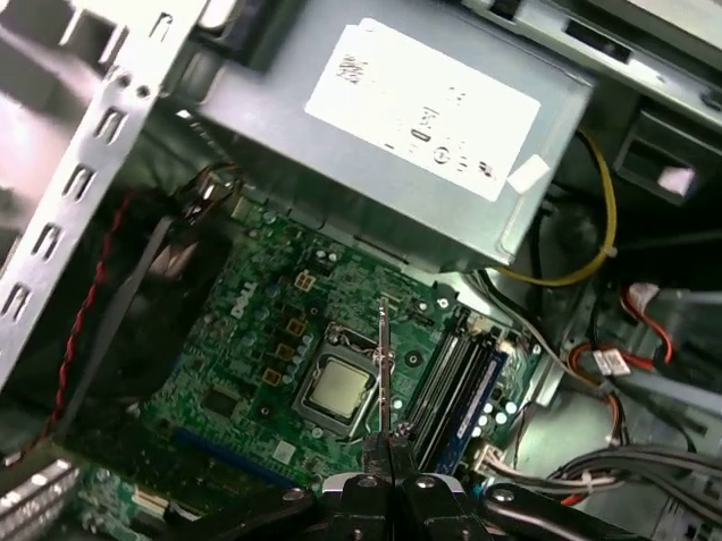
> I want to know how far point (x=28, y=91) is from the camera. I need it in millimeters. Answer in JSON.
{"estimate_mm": 299}
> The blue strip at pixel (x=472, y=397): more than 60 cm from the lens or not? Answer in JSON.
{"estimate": false}
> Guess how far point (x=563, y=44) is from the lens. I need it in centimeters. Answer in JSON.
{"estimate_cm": 16.2}
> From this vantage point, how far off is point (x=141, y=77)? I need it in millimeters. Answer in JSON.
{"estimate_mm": 151}
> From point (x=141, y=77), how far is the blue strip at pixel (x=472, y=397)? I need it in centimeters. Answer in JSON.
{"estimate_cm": 25.1}
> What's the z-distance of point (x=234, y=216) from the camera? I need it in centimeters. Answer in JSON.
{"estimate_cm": 28.2}
